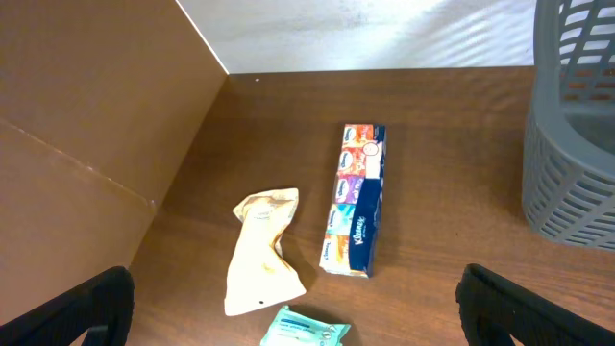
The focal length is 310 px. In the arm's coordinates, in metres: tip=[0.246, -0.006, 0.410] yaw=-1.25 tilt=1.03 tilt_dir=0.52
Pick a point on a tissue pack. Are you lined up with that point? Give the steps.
Tissue pack: at (353, 221)
Spot straight below the gripper: (399, 343)
Gap right in the image ≈ -0.044 m
Gap up in the image ≈ 0.168 m
Image right, in the arm's axes = (cos(yaw), sin(yaw)) = (cos(-1.25), sin(-1.25)) = (0.315, -0.949)
Image up, in the arm's axes = (-sin(yaw), cos(yaw)) = (0.949, 0.315)
Move = gap right * image right + gap up * image up = -0.044 * (0.315, -0.949) + 0.168 * (0.949, 0.315) = (0.146, 0.095) m
Goal = tip + move = (0.246, -0.006) + (0.146, 0.095) = (0.392, 0.089) m
Length of the move = sqrt(0.146^2 + 0.095^2) = 0.174 m
Lined up (within 0.02 m)? 0.174 >= 0.02, so no
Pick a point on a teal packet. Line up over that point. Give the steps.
Teal packet: at (295, 331)
Spot straight below the gripper: (399, 343)
Gap right in the image ≈ -0.145 m
Gap up in the image ≈ 0.015 m
Image right, in the arm's axes = (cos(yaw), sin(yaw)) = (cos(-1.25), sin(-1.25)) = (0.315, -0.949)
Image up, in the arm's axes = (-sin(yaw), cos(yaw)) = (0.949, 0.315)
Move = gap right * image right + gap up * image up = -0.145 * (0.315, -0.949) + 0.015 * (0.949, 0.315) = (-0.031, 0.142) m
Goal = tip + move = (0.246, -0.006) + (-0.031, 0.142) = (0.215, 0.136) m
Length of the move = sqrt((-0.031)^2 + 0.142^2) = 0.145 m
Lined up before the move (within 0.02 m)? 0.145 >= 0.02, so no
